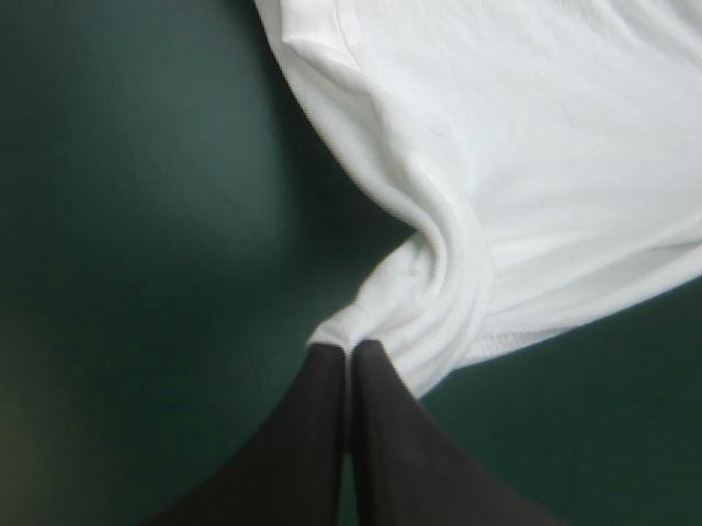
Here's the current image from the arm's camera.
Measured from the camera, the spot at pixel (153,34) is 276mm away.
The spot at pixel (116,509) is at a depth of 263mm.
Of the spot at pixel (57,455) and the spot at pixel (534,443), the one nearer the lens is the spot at pixel (57,455).
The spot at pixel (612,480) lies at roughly 330mm from the camera.
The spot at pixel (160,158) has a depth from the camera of 274mm.
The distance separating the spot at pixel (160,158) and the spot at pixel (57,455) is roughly 150mm.
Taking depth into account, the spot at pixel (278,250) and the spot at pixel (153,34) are 126mm apart.
